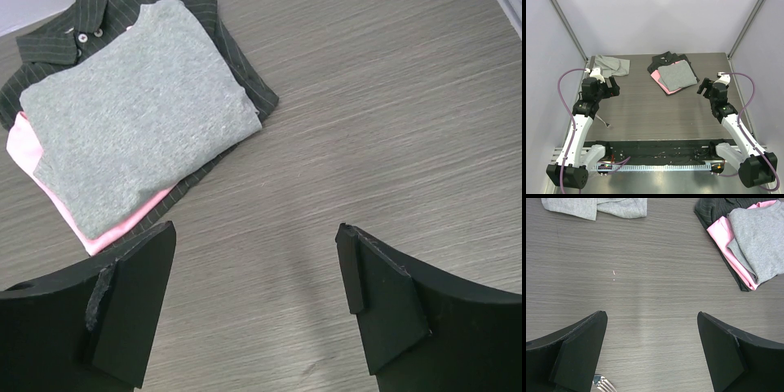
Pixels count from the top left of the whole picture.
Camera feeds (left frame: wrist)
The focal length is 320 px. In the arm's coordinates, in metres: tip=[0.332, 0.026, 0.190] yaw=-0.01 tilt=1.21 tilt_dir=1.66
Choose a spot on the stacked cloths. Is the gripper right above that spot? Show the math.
Stacked cloths: at (131, 123)
Going straight down, the gripper lands at: (303, 270)
Error right in the picture ≈ -0.172 m
Error up in the picture ≈ 0.149 m
Picture right, in the arm's axes = (cos(yaw), sin(yaw)) = (cos(-0.01), sin(-0.01)) = (1.000, -0.010)
Picture up, in the arm's axes = (-sin(yaw), cos(yaw)) = (0.010, 1.000)
Move = error right · picture right + error up · picture up = -0.172 · (1.000, -0.010) + 0.149 · (0.010, 1.000) = (-0.171, 0.151) m
New position = tip + move = (0.332, 0.026) + (-0.171, 0.151) = (0.161, 0.177) m
Length of the move = √((-0.171)² + 0.151²) = 0.228 m
Lined up (within 0.02 m)? 0.228 ≥ 0.02, so no
